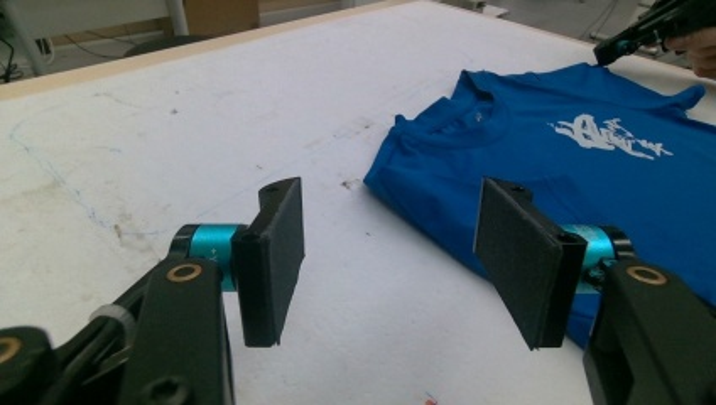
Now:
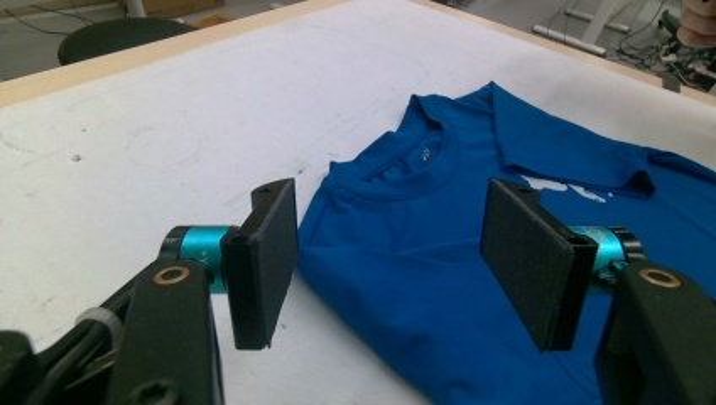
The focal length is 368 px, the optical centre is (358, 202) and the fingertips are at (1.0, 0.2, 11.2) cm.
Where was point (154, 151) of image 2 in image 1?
[238, 108]
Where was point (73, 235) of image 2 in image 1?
[180, 163]
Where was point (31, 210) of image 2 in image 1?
[143, 145]
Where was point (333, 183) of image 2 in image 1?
[400, 130]
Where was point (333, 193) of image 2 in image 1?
[401, 138]
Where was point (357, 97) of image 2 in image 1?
[409, 75]
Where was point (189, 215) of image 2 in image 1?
[275, 153]
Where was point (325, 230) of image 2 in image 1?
[396, 165]
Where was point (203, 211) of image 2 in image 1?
[286, 152]
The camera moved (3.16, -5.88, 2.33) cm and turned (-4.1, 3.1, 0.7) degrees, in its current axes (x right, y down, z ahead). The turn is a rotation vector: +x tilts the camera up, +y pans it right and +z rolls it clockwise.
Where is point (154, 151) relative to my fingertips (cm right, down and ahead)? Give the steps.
Match in image 1: (238, 108)
Lens distortion: small
Without the rotation = (238, 108) rotated by (4.1, -3.1, -0.7) degrees = (211, 79)
Disparity in y = 79 - 151 = -72 px
Pixels from centre = 79 - 202 = -123 px
Depth = (focal length × move down - pixels from centre × move ahead) / disparity = (368 × (-5.88) - (-123) × 2.33) / (-72) = (-2163.84 - (-286.59)) / (-72) = -1877.25 / (-72) = 26.1 cm
Right of the camera = (x - centre x) × depth / focal length = (154 - 358) × 26.1 / 368 = -14.5 cm
Down from the camera = (y - centre y) × depth / focal length = (151 - 202) × 26.1 / 368 = -3.6 cm
From the fingertips = (right, down, depth) - fingertips = (-14.5, -3.6, 26.1) - (1.0, 0.2, 11.2) = (-15.5, -3.8, 14.9) cm
Between the fingers? no
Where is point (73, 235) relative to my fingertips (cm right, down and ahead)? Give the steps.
Match in image 1: (180, 163)
Lens distortion: small
Without the rotation = (180, 163) rotated by (4.1, -3.1, -0.7) degrees = (152, 137)
Disparity in y = 137 - 235 = -98 px
Pixels from centre = 137 - 202 = -65 px
Depth = (focal length × move down - pixels from centre × move ahead) / disparity = (368 × (-5.88) - (-65) × 2.33) / (-98) = (-2163.84 - (-151.45)) / (-98) = -2012.39 / (-98) = 20.5 cm
Right of the camera ≈ -16.1 cm
Down from the camera ≈ 1.9 cm
From the fingertips = (right, down, depth) - fingertips = (-16.1, 1.9, 20.5) - (1.0, 0.2, 11.2) = (-17.1, 1.7, 9.3) cm
Between the fingers? no
